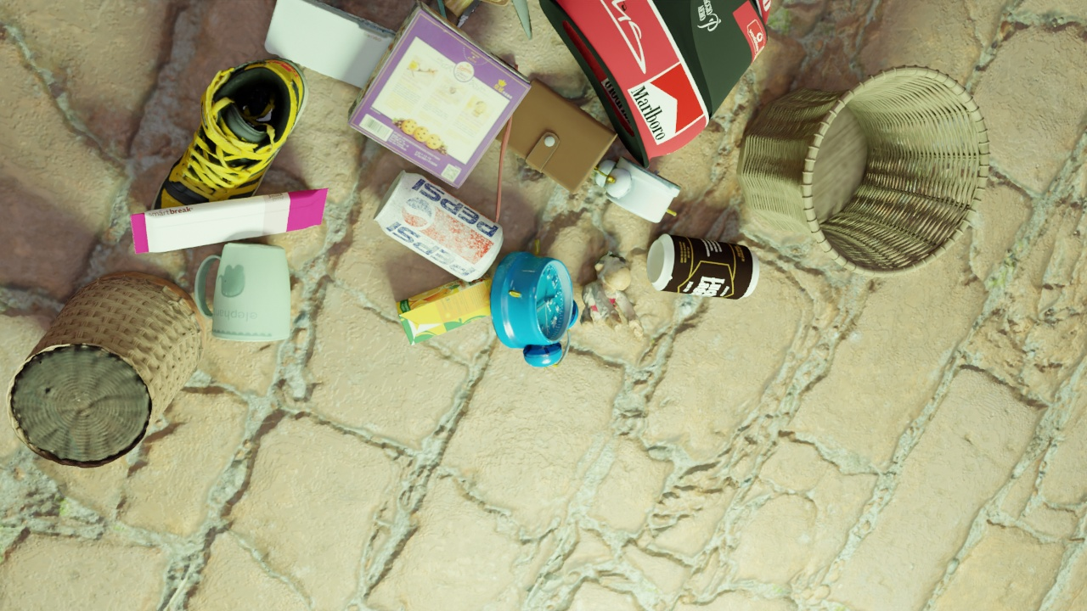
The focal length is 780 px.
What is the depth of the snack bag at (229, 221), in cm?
83.1
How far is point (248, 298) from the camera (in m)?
0.83
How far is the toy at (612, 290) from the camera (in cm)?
98.0
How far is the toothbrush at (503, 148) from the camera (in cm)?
90.2
